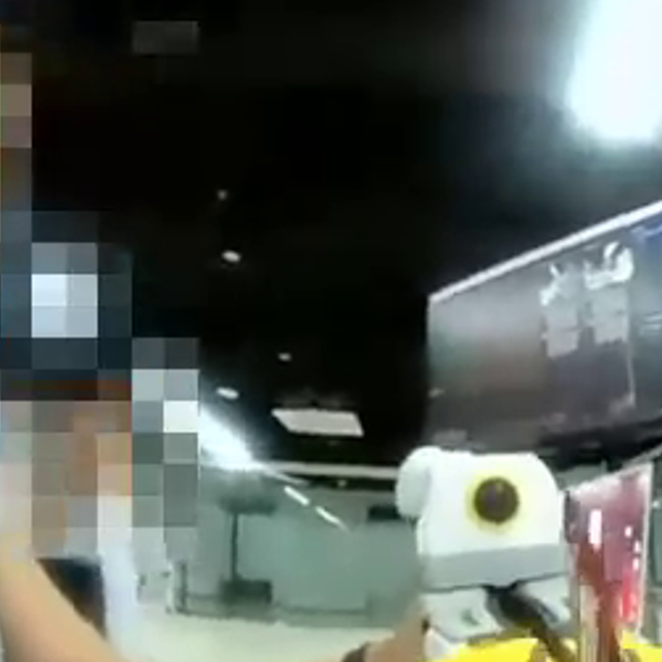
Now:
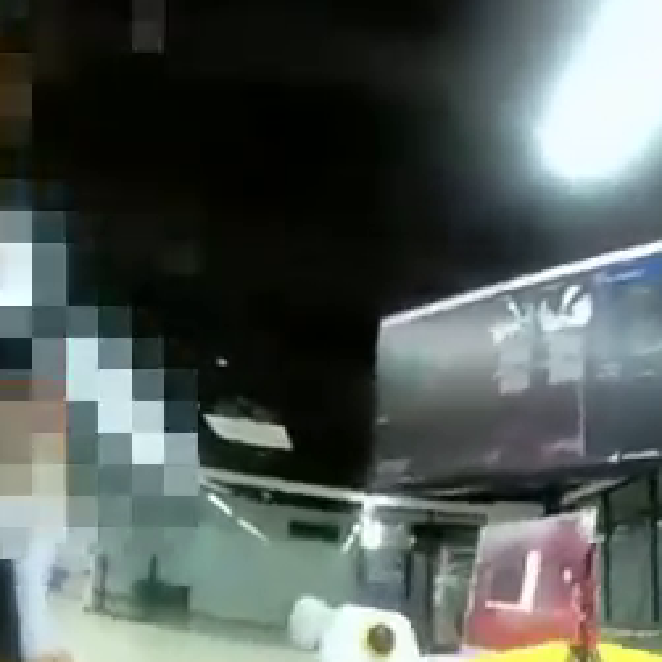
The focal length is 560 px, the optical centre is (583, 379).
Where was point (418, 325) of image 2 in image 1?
[465, 297]
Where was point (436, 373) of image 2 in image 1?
[485, 342]
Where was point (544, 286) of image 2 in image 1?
[584, 246]
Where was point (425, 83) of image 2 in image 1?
[452, 62]
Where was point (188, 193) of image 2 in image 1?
[231, 198]
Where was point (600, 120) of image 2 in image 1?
[631, 79]
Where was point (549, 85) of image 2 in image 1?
[577, 50]
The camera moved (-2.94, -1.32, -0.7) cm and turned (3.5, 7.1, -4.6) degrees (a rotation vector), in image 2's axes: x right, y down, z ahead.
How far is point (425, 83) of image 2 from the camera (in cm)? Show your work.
Match in image 1: (452, 62)
Lens distortion: too large to triangulate
Depth by eye ≈ 176.9 cm
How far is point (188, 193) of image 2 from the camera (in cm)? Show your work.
Match in image 1: (231, 198)
Lens distortion: too large to triangulate
Depth by eye ≈ 207.7 cm
